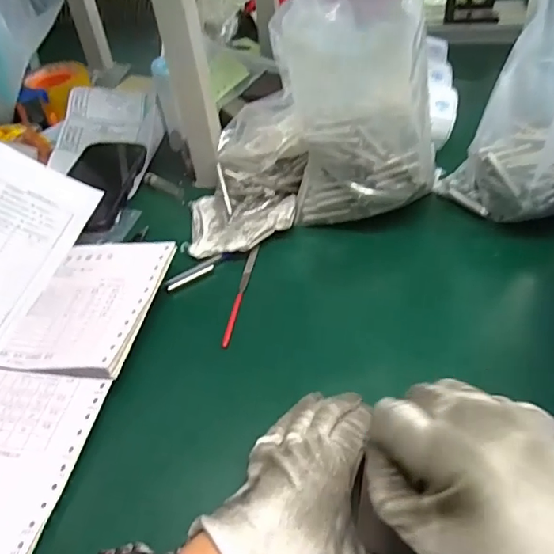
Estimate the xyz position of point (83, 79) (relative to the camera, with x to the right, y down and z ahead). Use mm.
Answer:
(-289, -294, 754)

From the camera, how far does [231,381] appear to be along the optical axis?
1.574 ft

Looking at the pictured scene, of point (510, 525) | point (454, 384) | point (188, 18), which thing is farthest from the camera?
point (188, 18)

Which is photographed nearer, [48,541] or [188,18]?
[48,541]

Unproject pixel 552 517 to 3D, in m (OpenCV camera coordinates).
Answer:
(0.111, 0.097, 0.204)

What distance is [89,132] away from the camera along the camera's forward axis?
67.5 centimetres

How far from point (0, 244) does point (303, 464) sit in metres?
0.372

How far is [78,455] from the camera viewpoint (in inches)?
13.83

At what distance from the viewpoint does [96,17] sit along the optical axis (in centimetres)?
83.1

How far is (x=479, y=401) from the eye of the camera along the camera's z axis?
0.761ft

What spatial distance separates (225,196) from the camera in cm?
53.3

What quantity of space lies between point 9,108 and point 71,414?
0.482 meters

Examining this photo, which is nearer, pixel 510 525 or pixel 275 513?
pixel 510 525

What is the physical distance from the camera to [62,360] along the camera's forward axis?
0.405 metres

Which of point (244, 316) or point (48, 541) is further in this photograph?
point (244, 316)

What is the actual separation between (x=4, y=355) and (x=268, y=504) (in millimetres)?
277

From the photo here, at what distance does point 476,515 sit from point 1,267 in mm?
449

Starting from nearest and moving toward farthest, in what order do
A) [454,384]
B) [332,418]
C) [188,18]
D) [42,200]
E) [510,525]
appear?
[510,525] < [454,384] < [332,418] < [188,18] < [42,200]

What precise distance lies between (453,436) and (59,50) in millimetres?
871

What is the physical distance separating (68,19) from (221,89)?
14.03 inches

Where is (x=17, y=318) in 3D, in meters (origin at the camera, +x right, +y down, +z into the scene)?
(-0.231, 0.037, 0.450)

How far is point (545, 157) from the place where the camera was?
42.0cm

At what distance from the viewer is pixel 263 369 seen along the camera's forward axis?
50.0 centimetres
